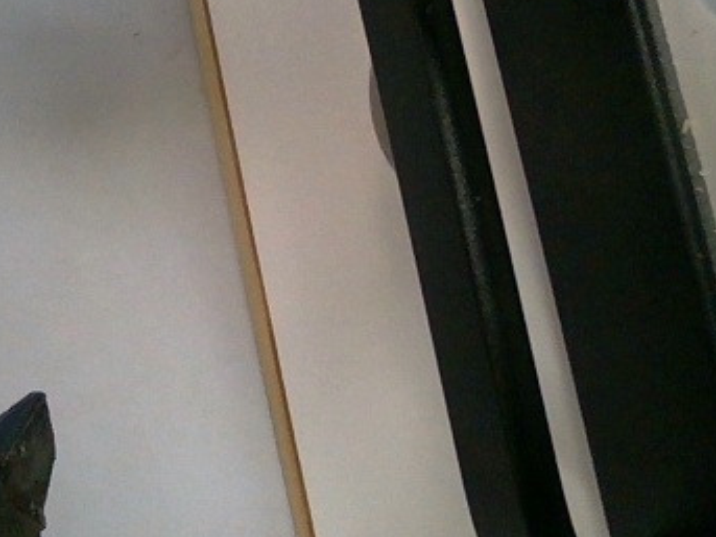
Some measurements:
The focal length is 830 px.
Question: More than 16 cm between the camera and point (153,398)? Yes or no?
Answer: Yes.

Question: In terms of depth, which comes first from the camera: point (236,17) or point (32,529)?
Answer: Point (32,529).

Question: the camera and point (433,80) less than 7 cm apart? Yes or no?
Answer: No.

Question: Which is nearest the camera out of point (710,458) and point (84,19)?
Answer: Point (710,458).

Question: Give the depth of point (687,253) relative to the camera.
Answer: 11.4 cm.

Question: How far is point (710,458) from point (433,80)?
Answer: 6.2 cm.

